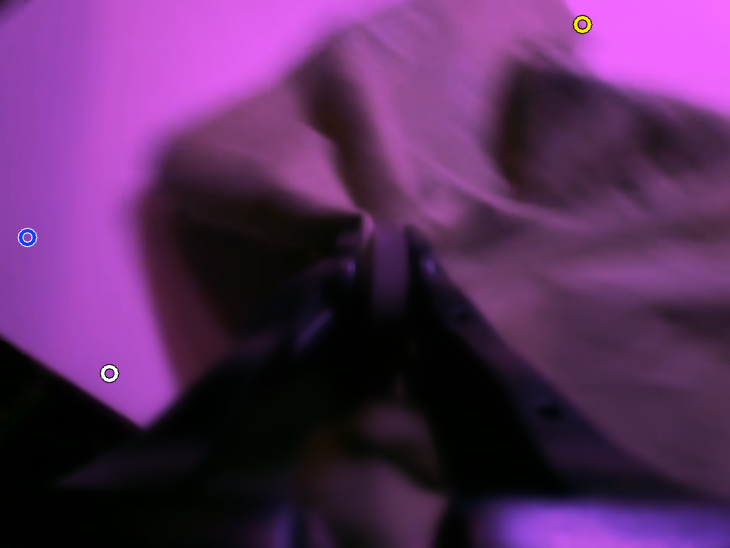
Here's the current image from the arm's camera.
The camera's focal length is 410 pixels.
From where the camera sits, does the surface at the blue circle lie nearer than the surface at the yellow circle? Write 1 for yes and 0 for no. 1
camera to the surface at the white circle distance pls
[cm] around 17.6 cm
